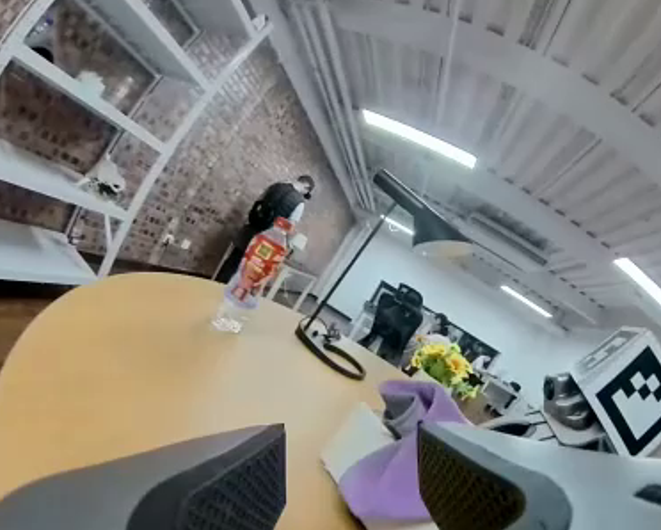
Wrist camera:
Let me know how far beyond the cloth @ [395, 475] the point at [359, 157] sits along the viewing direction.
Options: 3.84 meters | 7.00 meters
3.84 meters

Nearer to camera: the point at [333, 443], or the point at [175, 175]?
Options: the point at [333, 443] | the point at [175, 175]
the point at [333, 443]

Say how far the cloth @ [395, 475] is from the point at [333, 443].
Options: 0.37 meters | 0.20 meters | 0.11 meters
0.11 meters

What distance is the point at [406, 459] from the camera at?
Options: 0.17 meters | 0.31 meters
0.17 meters

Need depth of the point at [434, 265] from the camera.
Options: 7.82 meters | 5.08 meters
5.08 meters

